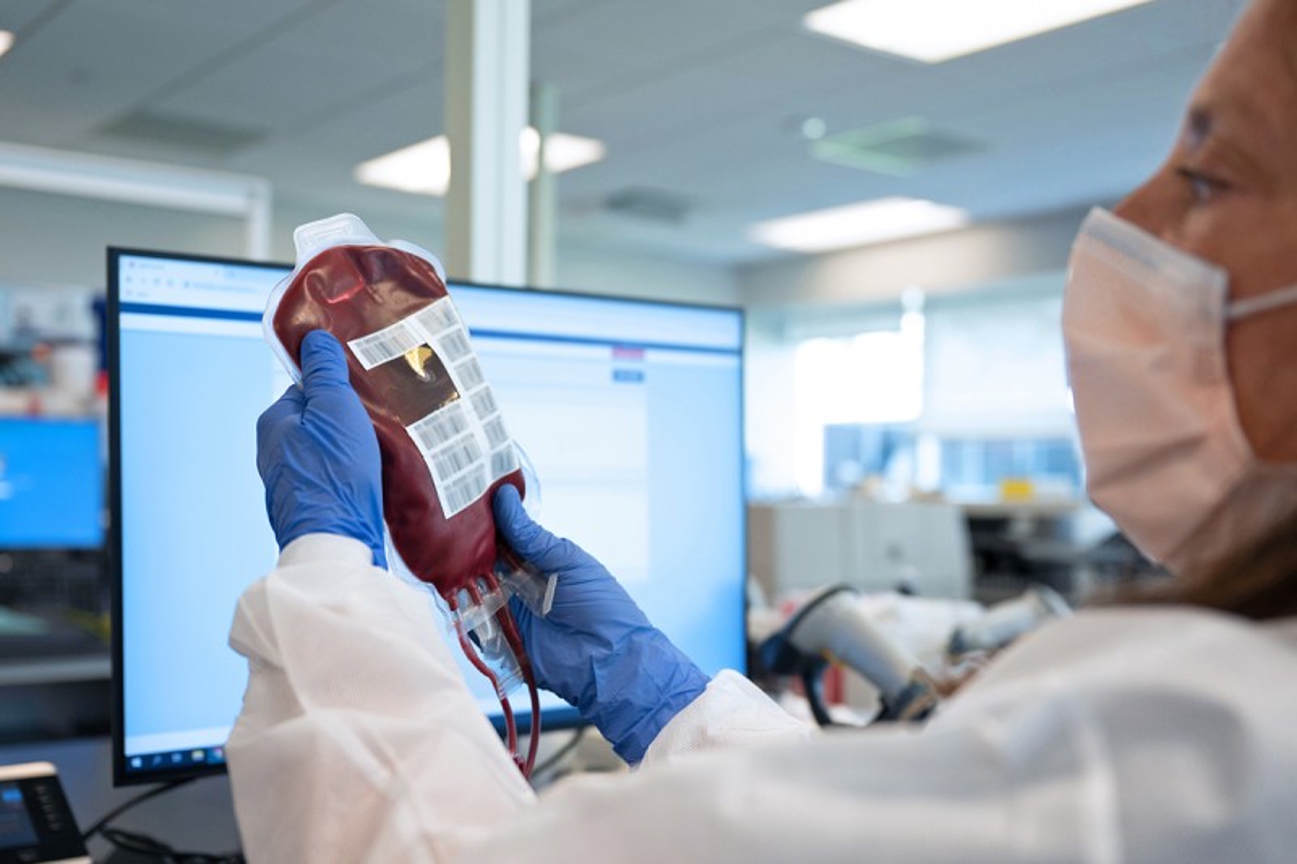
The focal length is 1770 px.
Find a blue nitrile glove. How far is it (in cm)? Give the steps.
Location: (597, 639)
Endpoints: (496, 493), (659, 730)
Span in pixels = sqrt((659 - 496)**2 + (730 - 493)**2) = 288 px
Physical span ~ 13.9 cm
Depth = focal length * physical span / span in pixels = 1770 * 13.9 / 288 = 85.4 cm
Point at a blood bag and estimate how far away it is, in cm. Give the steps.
Location: (419, 423)
Endpoints: (336, 219), (530, 759)
Span in pixels = sqrt((530 - 336)**2 + (759 - 219)**2) = 574 px
Physical span ~ 27.1 cm
Depth = focal length * physical span / span in pixels = 1770 * 27.1 / 574 = 83.6 cm
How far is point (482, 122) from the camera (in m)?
1.203
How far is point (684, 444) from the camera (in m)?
1.093
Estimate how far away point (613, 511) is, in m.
1.062
